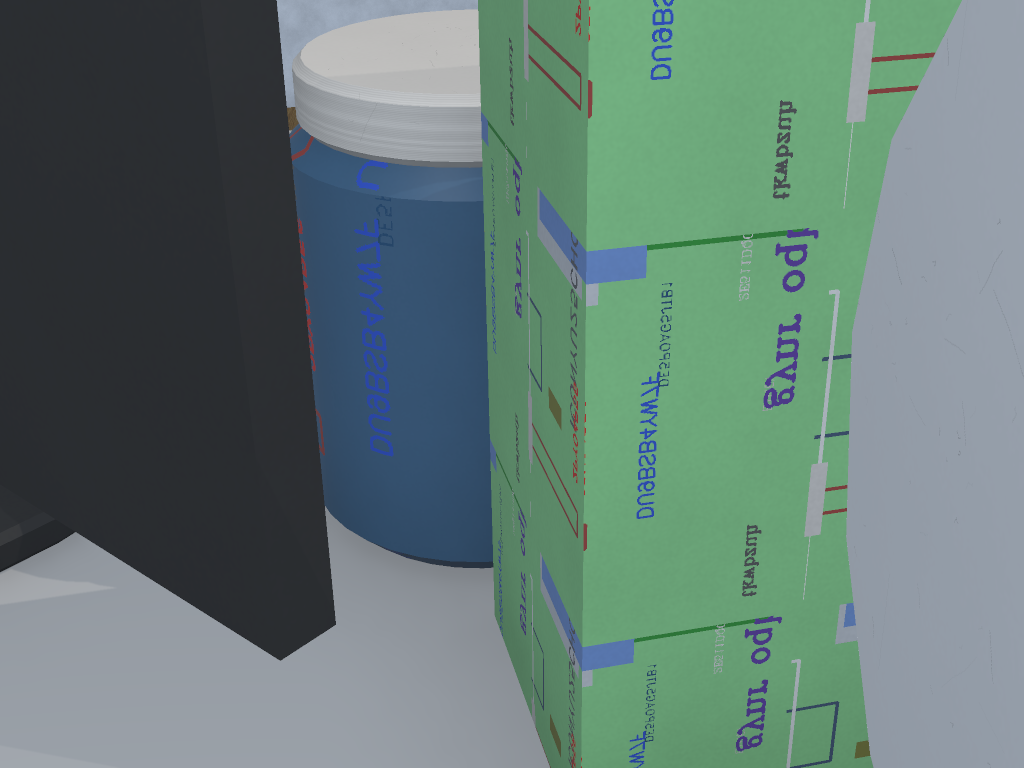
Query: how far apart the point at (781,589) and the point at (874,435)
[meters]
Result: 0.089m
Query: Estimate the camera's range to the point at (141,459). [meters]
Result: 0.149m
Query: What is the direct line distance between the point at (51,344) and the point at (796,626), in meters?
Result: 0.132m
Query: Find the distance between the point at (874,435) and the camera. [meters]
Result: 0.139m
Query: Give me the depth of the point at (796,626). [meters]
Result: 0.228m
